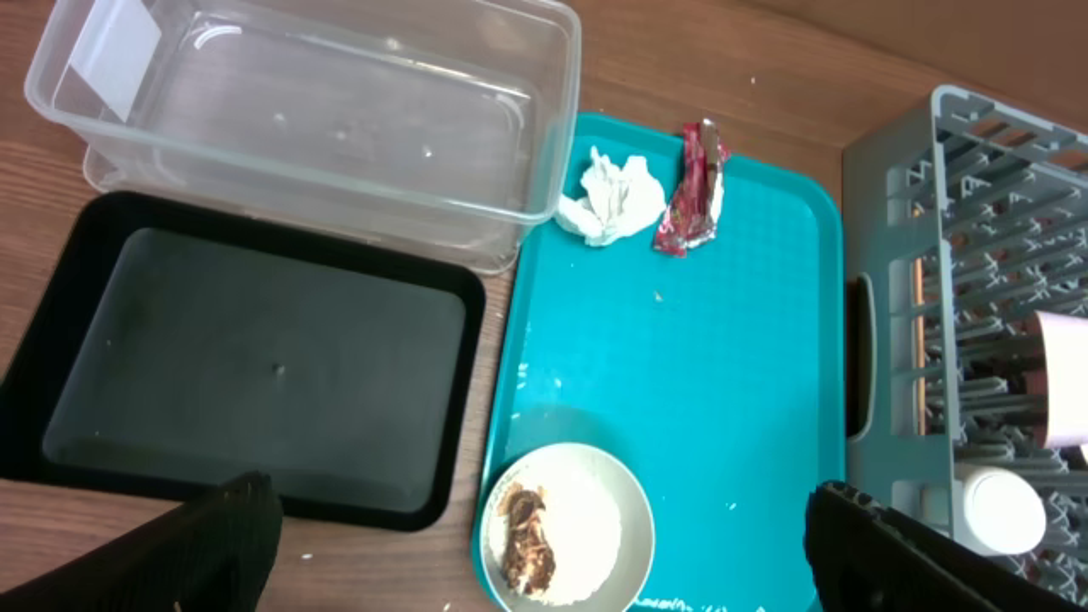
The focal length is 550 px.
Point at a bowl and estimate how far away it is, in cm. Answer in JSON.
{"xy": [568, 456], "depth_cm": 41.2}
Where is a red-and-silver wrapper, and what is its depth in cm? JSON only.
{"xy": [685, 230], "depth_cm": 48.0}
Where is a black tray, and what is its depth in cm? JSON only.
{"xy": [247, 345], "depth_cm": 39.1}
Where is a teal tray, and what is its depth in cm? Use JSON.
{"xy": [670, 366], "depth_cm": 46.6}
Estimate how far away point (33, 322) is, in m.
0.333
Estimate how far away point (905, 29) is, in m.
0.616
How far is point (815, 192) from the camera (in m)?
0.540
